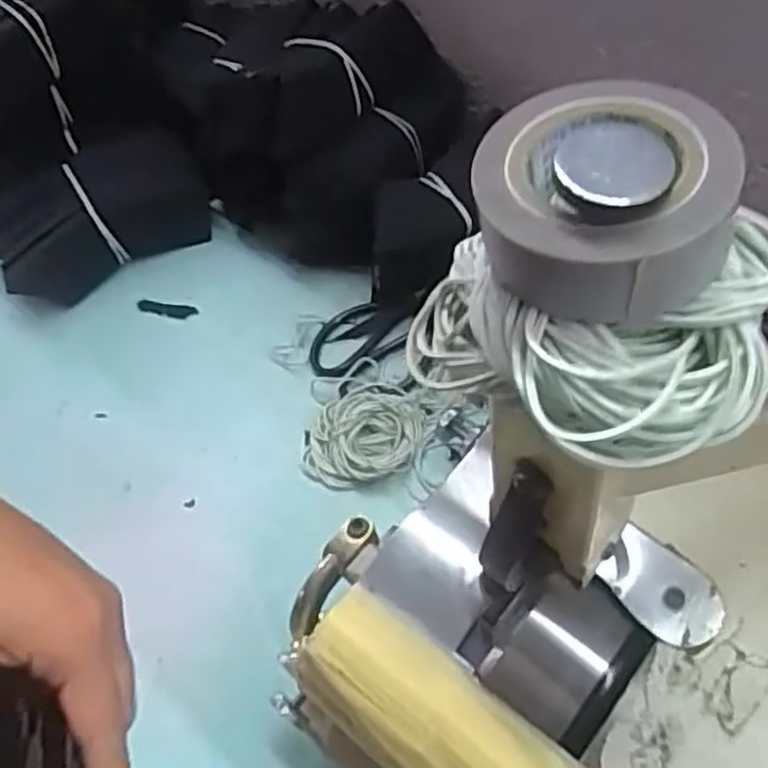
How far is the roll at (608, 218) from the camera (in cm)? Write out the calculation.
Endpoints: (470, 179), (744, 179)
True span ≈ 5.9 cm
Apparent span = 744 - 470 = 274 px
Focal length ≈ 750 px
Distance from the camera = focal length * true span / apparent span = 750 * 5.9 / 274 = 16.1 cm
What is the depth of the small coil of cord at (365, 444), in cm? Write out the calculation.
Endpoints: (304, 437), (429, 437)
True span ≈ 8.7 cm
Apparent span = 429 - 304 = 125 px
Distance from the camera = focal length * true span / apparent span = 750 * 8.7 / 125 = 52.2 cm
